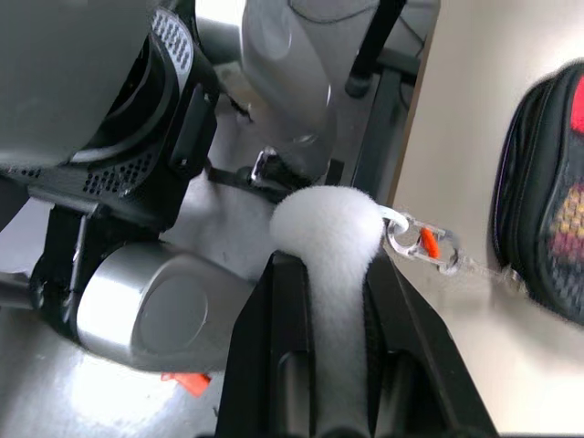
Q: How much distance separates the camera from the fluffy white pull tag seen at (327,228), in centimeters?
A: 7.8 centimeters
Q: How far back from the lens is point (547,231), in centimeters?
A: 15.6 centimeters
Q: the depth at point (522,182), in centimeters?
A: 16.9 centimeters
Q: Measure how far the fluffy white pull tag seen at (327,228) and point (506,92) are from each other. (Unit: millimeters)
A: 177 millimeters
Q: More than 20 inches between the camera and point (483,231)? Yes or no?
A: no
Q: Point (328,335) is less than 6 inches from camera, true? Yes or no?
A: yes
